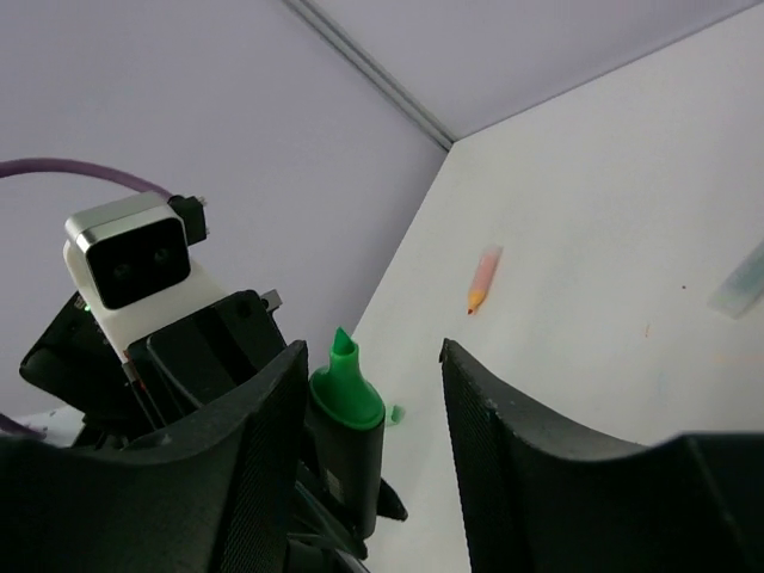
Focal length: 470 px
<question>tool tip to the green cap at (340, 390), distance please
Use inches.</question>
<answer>0.8 in</answer>
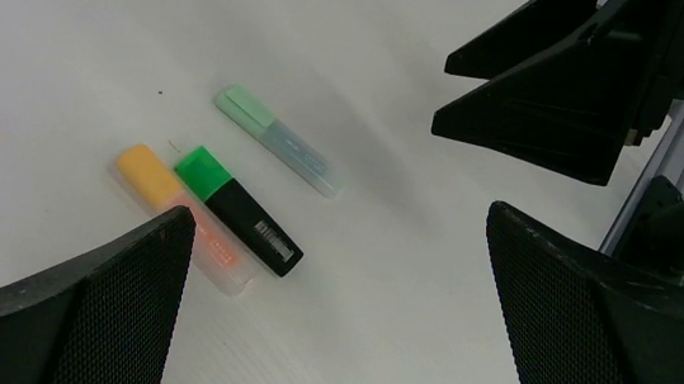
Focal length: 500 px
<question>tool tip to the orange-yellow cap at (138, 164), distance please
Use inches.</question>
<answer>8.4 in</answer>
